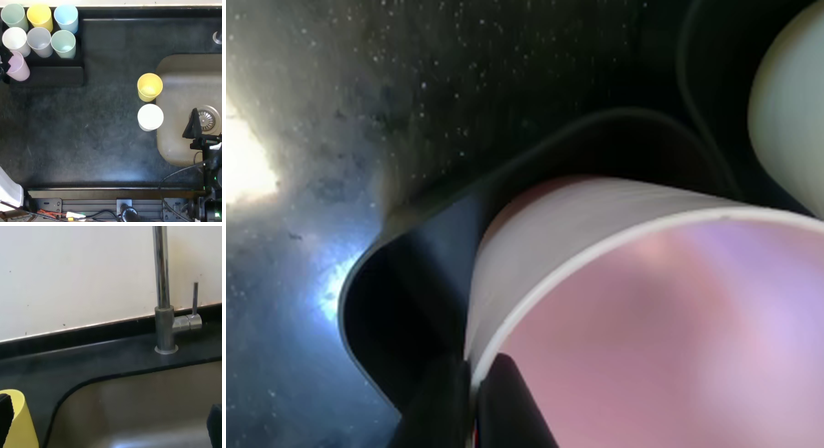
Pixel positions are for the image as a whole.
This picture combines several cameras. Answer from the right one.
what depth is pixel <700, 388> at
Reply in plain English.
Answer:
147 mm from the camera.
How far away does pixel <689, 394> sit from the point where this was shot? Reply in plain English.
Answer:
Its depth is about 148 mm.
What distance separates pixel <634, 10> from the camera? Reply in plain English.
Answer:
Somewhere near 166 mm.
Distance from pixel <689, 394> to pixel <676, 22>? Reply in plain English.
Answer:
Close to 98 mm.
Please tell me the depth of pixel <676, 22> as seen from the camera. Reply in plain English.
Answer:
170 mm from the camera.
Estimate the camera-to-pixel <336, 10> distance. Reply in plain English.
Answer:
146 mm or so.
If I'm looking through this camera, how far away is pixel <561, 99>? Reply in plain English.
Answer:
It's roughly 169 mm from the lens.
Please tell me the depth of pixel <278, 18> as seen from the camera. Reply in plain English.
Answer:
Approximately 143 mm.
